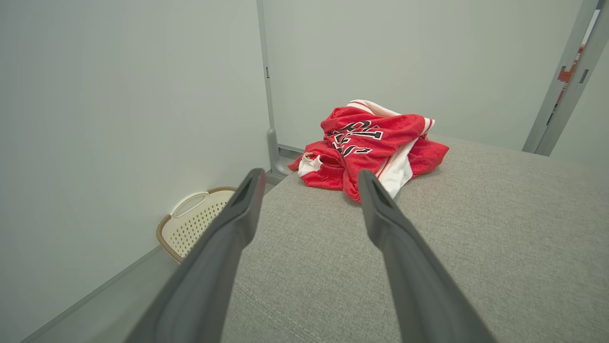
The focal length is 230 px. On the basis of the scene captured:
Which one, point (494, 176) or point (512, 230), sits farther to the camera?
point (494, 176)

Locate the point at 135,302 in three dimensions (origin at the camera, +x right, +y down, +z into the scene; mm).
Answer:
(-375, 305, 496)

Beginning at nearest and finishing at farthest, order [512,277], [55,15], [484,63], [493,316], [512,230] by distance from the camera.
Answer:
[493,316] < [512,277] < [512,230] < [55,15] < [484,63]

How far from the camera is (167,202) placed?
577 millimetres

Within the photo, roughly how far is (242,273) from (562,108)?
2.899ft

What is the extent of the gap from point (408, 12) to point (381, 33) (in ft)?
0.30

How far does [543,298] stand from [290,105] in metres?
0.94

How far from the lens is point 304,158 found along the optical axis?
0.38m

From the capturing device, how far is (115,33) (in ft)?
1.34

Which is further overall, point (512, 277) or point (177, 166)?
point (177, 166)

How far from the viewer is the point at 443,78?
27.69 inches

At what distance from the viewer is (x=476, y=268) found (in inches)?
8.74

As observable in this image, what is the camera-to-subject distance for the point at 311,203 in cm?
31.9

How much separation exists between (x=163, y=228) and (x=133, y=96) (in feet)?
1.01

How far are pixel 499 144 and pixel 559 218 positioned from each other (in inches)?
21.65

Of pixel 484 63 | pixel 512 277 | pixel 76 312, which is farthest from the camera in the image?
pixel 484 63

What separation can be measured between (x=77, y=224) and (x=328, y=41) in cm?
85.7

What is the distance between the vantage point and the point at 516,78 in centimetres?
61.7

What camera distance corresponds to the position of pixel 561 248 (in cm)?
23.0

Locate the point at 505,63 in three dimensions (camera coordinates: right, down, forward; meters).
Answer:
(0.552, -0.281, 0.615)

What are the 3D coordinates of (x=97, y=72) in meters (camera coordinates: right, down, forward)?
(-0.375, -0.168, 0.402)

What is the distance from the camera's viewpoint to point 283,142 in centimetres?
112.2

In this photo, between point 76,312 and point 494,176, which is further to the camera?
point 76,312
